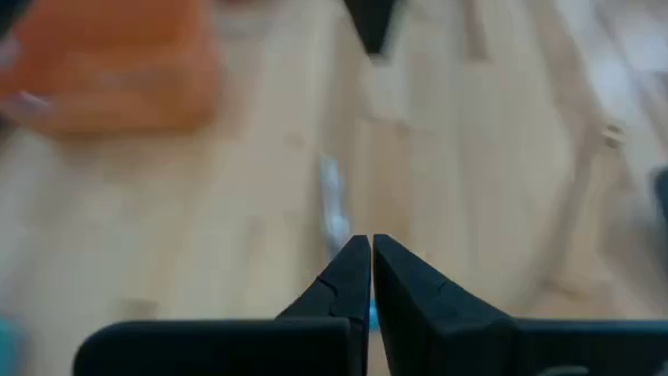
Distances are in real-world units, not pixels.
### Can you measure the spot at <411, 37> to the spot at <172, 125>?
26.4 cm

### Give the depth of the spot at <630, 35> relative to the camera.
37.7 cm

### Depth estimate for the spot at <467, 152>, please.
31.0 cm

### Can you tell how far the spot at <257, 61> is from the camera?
39.3 cm

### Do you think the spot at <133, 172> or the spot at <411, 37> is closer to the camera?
the spot at <133, 172>

